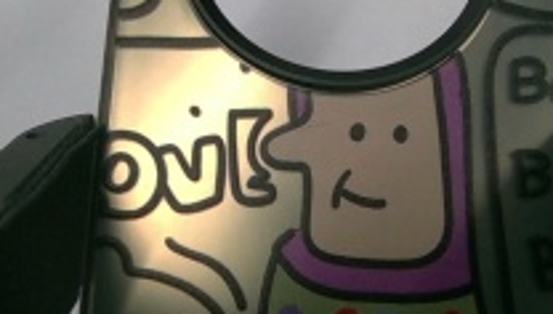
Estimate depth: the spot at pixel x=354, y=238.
8.3 centimeters
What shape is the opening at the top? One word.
Round
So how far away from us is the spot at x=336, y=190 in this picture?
8.4 centimeters
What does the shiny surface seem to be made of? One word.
Metal
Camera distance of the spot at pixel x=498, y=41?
8.8 centimeters
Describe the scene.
A shiny, gold-toned panel is seen up close, printed with a cartoon face in a purple hood and bold outlined letters. A round opening with a dark rim is at the top, showing a pale surface behind it. A dark gripper finger is at the left edge.
